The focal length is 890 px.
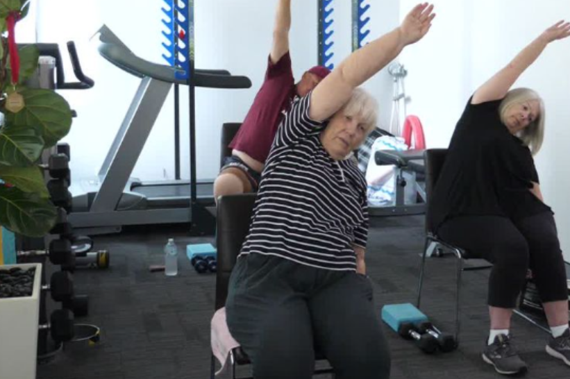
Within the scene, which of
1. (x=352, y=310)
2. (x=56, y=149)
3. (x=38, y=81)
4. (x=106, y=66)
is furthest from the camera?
(x=106, y=66)

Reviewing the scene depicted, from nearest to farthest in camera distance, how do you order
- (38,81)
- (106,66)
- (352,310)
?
(352,310) → (38,81) → (106,66)

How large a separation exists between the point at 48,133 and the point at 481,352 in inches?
74.3

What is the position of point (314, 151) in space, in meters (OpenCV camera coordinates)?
(0.08, -0.10, 2.44)

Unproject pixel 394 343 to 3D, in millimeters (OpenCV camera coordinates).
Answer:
(445, 623, 3598)

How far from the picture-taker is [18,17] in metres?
2.53

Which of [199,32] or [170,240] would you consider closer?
[170,240]

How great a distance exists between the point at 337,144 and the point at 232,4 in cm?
429

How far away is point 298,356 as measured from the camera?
2.20 metres

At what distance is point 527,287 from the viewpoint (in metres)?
3.90

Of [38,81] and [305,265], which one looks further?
[38,81]

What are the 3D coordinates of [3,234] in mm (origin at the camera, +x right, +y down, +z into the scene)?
(-1196, 192, 3841)

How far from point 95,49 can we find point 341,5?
72.7 inches

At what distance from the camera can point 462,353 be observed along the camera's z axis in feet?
11.4

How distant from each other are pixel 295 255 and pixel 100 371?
1.28 meters

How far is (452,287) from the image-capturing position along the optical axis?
4381mm

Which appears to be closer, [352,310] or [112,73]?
[352,310]

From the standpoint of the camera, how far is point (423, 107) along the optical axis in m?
6.37

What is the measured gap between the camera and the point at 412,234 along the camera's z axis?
5.55m

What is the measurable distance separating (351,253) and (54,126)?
94 cm

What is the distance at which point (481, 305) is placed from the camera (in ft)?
13.4

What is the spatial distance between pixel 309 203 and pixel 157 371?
4.10ft

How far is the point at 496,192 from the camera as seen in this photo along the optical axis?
3485mm
